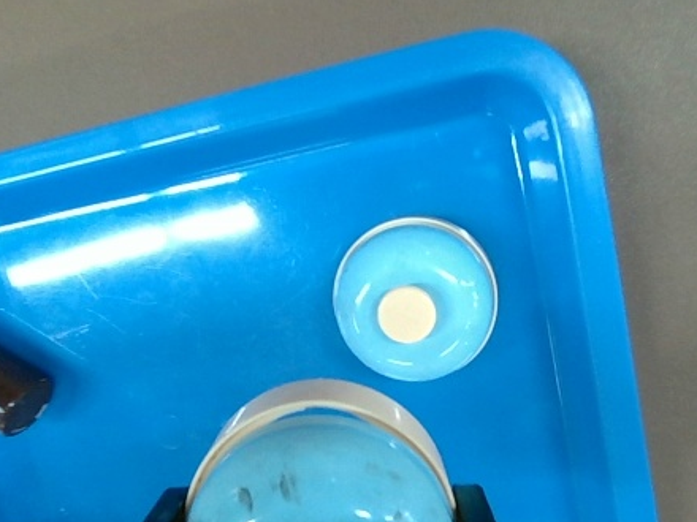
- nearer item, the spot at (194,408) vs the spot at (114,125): spot at (114,125)
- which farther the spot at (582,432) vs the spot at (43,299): spot at (43,299)
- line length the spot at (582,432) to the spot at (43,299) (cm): 23.8
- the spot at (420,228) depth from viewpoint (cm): 21.8
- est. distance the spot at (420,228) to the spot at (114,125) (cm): 12.1
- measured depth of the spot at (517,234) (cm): 23.5
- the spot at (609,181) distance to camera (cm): 22.9
